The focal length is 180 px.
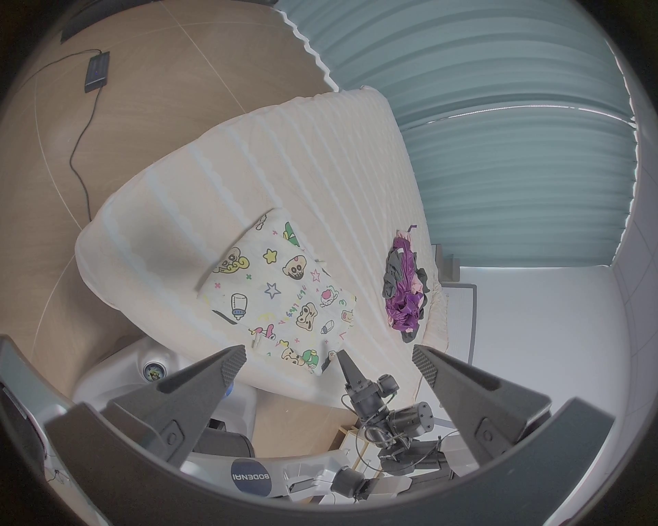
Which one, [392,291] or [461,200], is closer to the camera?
[392,291]

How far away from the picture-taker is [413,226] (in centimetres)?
96.3

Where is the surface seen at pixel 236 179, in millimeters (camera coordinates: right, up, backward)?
(-145, 134, -248)

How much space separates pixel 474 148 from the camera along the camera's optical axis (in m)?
0.988

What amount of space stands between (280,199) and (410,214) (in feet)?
2.900

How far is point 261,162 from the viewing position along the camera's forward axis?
28.1cm

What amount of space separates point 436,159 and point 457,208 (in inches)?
20.97

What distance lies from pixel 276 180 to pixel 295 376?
1.272 ft

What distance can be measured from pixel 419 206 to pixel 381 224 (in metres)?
0.798

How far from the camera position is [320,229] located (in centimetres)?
39.3

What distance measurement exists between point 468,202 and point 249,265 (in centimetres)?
190.0

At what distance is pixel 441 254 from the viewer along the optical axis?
1974 mm

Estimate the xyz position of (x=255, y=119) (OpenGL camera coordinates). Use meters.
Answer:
(-0.140, 0.280, -0.271)

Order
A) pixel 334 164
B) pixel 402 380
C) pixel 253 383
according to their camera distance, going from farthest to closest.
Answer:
1. pixel 402 380
2. pixel 334 164
3. pixel 253 383

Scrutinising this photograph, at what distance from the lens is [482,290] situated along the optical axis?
1.573 meters

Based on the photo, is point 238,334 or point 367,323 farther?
point 367,323

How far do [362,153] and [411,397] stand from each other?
1.746 meters

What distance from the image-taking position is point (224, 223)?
23.5 cm

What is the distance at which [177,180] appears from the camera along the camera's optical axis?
0.182 metres

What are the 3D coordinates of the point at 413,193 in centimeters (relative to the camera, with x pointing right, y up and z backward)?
(57.4, 46.4, -107.2)

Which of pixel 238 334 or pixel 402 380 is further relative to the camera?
pixel 402 380

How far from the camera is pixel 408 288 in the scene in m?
0.710

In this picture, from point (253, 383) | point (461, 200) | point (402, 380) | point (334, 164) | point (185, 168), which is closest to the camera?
point (185, 168)
